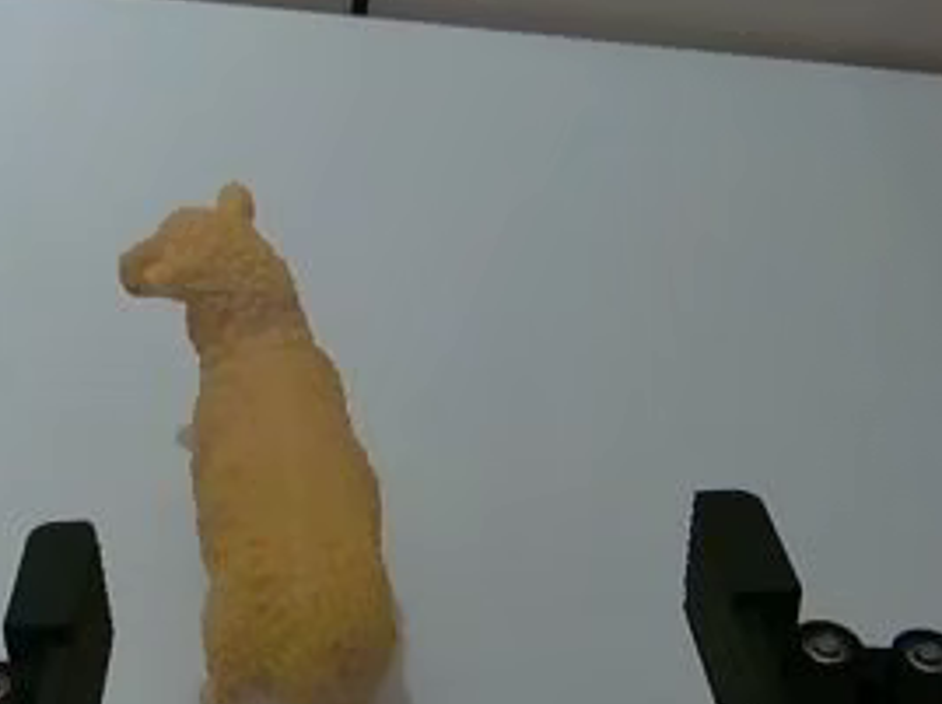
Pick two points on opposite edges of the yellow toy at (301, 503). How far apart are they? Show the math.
Physical size ≈ 2.7 cm
Endpoints: (197, 524), (376, 489)
Apparent size = √((376 - 197)² + (524 - 489)²) = 182 px
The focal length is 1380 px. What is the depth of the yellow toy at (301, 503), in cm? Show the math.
Distance = focal length × physical size / apparent size = 1380 × 2.7 / 182 = 20.5 cm
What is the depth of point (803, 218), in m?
0.341
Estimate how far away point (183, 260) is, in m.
0.228
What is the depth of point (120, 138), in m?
0.345
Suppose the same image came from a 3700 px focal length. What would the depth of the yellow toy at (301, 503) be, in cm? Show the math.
Distance = focal length × physical size / apparent size = 3700 × 2.7 / 182 = 54.9 cm
